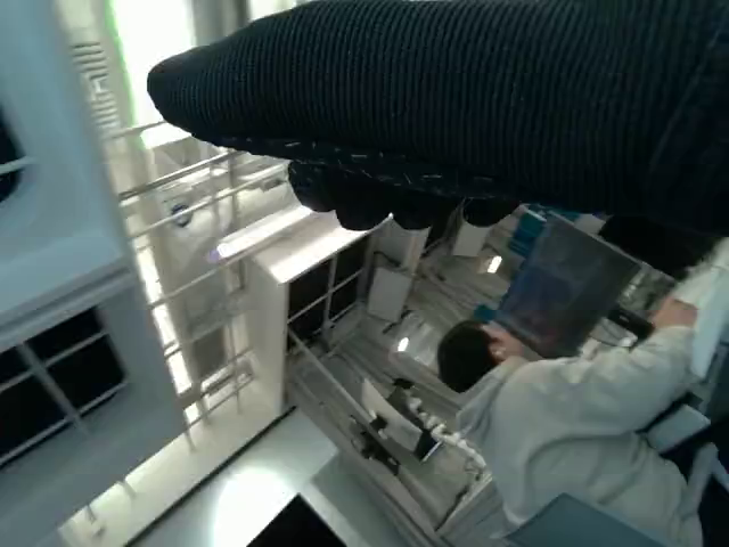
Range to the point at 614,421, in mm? 1002 mm.
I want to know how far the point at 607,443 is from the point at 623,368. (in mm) 192 mm.
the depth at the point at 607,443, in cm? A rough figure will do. 105 cm.
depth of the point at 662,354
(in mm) 989 mm.
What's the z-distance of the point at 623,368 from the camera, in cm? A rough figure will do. 99 cm.
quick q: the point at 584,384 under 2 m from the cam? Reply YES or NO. YES.
